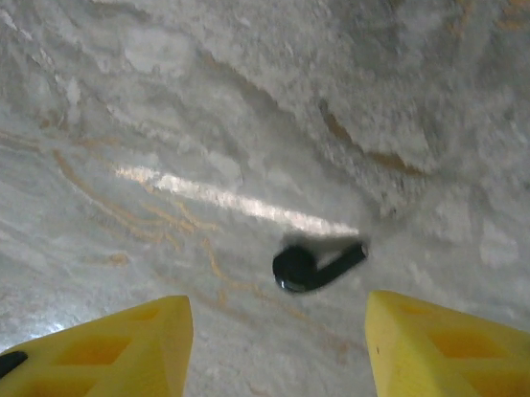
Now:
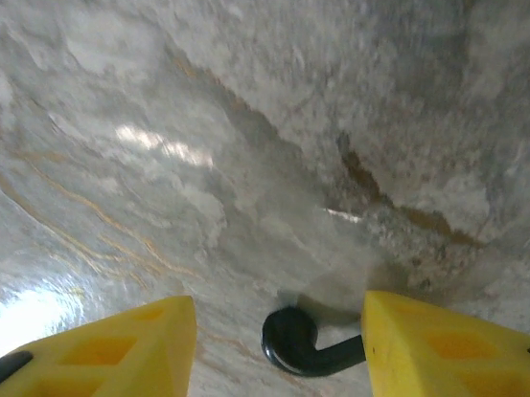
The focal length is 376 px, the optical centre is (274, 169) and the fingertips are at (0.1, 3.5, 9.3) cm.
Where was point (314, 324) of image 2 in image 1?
[313, 255]
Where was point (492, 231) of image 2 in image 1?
[432, 163]
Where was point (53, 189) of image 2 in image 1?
[105, 168]
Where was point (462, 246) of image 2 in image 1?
[414, 177]
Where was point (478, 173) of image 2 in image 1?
[417, 120]
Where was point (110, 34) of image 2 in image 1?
[158, 44]
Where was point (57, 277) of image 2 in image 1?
[103, 247]
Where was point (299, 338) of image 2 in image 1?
[302, 267]
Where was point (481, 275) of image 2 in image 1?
[431, 199]
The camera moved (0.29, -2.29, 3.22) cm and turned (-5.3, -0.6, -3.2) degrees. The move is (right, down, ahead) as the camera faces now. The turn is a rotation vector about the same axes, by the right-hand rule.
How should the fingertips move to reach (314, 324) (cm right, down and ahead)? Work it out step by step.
Match in image 1: (313, 255)
Lens distortion: small
Without the rotation = (313, 255) rotated by (5.3, 0.6, 3.2) degrees = (312, 221)
Shift in y = 221 − 324 = -103 px
Pixels from centre = 221 − 169 = 52 px
Depth = (focal length × move down − pixels from centre × move ahead) ÷ shift = (376 × (-2.29) − 52 × 3.22) ÷ (-103) = (-861.04 − 167.44) ÷ (-103) = -1028.48 ÷ (-103) = 10.0 cm
Right of the camera = (x − centre x) × depth ÷ focal length = (314 − 274) × 10.0 ÷ 376 = 1.1 cm
Down from the camera = (y − centre y) × depth ÷ focal length = (324 − 169) × 10.0 ÷ 376 = 4.1 cm
Offset = (right, down, depth) − fingertips = (1.1, 4.1, 10.0) − (0.1, 3.5, 9.3) = (1.0, 0.6, 0.7) cm
Between the fingers? yes
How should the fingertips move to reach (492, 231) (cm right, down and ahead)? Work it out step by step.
Match in image 1: (432, 163)
Lens distortion: small
Without the rotation = (432, 163) rotated by (5.3, 0.6, 3.2) degrees = (438, 137)
Shift in y = 137 − 231 = -94 px
Pixels from centre = 137 − 169 = -32 px
Depth = (focal length × move down − pixels from centre × move ahead) ÷ shift = (376 × (-2.29) − (-32) × 3.22) ÷ (-94) = (-861.04 − (-103.04)) ÷ (-94) = -758 ÷ (-94) = 8.1 cm
Right of the camera = (x − centre x) × depth ÷ focal length = (492 − 274) × 8.1 ÷ 376 = 4.7 cm
Down from the camera = (y − centre y) × depth ÷ focal length = (231 − 169) × 8.1 ÷ 376 = 1.3 cm
Offset = (right, down, depth) − fingertips = (4.7, 1.3, 8.1) − (0.1, 3.5, 9.3) = (4.6, -2.2, -1.2) cm
Between the fingers? no
